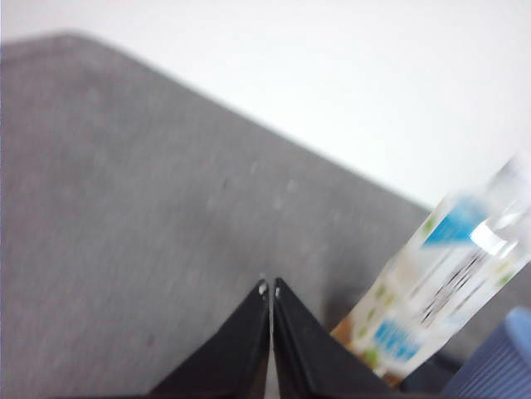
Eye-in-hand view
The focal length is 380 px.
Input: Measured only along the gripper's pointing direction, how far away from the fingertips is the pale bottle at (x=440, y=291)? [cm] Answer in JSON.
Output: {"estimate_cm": 10.1}
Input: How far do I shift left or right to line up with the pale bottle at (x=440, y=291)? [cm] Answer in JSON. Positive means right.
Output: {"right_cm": 10.6}
